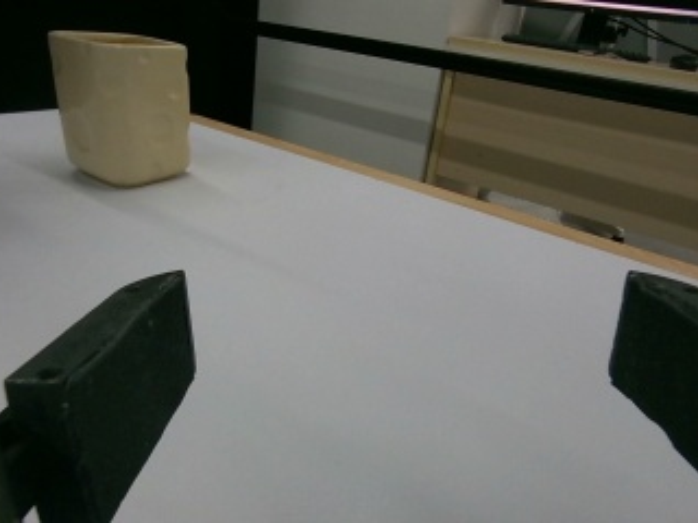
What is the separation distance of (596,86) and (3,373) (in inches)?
43.19

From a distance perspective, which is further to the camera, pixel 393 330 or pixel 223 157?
pixel 223 157

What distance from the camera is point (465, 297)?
11.73 inches

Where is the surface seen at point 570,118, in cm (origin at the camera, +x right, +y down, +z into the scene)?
(61.9, -39.9, 130.6)

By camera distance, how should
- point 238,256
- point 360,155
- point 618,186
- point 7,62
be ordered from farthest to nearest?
point 360,155
point 618,186
point 7,62
point 238,256

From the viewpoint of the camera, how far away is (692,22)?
1378 millimetres

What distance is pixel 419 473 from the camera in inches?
7.03

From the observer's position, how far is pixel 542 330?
0.904 feet

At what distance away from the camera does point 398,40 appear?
1.46 m

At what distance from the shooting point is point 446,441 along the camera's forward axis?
194 millimetres

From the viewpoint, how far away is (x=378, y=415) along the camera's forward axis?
0.664ft

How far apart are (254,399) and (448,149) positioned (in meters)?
1.45

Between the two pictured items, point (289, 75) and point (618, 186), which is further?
point (289, 75)

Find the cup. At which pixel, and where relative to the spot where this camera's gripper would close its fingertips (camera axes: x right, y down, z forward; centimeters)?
[121,105], offset (-18.3, -12.4, 24.7)

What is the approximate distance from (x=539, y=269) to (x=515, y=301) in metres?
0.06

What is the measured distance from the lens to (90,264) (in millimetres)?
283

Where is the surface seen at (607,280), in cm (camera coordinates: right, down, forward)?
(19.0, 1.4, 34.3)

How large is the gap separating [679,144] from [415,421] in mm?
1330
